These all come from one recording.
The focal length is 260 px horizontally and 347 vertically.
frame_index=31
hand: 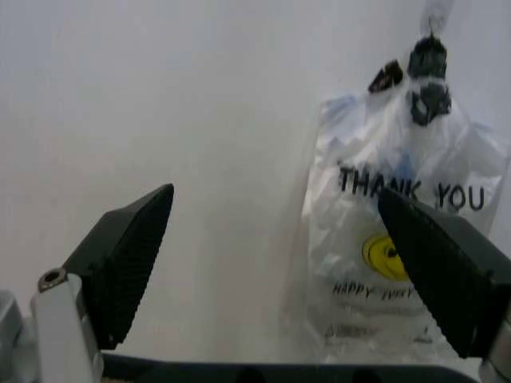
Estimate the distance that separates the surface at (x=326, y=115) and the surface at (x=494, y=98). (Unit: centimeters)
Approx. 28.1 centimeters

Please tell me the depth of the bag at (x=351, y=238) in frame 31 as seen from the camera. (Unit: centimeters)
Approx. 42.9 centimeters

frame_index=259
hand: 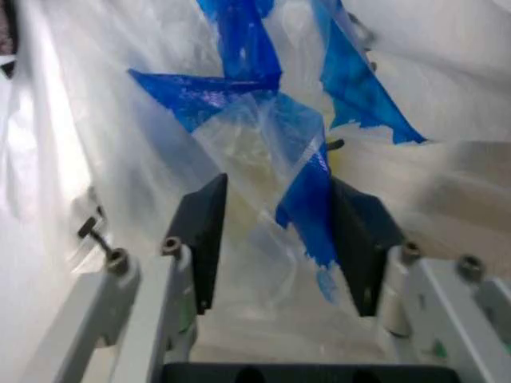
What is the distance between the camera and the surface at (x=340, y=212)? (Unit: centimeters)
Approx. 12.0 centimeters

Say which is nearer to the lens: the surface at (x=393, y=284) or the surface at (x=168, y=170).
The surface at (x=393, y=284)

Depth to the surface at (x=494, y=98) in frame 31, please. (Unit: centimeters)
Approx. 43.1 centimeters

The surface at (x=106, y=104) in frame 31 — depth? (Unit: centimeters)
Approx. 41.8 centimeters

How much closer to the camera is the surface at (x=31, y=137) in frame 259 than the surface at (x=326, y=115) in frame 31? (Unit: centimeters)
24.3 centimeters

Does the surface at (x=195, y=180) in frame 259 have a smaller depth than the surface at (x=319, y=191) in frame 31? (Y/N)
Y

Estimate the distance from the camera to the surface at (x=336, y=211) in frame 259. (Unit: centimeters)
Approx. 12.6 centimeters

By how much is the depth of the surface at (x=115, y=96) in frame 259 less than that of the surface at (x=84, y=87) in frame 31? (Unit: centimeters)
22.7 centimeters

